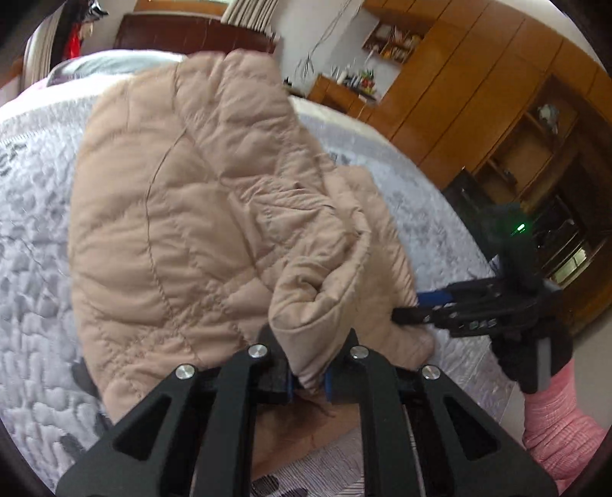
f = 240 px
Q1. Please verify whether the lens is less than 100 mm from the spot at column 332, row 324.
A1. Yes.

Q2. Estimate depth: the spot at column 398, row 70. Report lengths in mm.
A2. 2062

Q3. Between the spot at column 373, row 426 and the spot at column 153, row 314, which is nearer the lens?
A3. spot at column 373, row 426

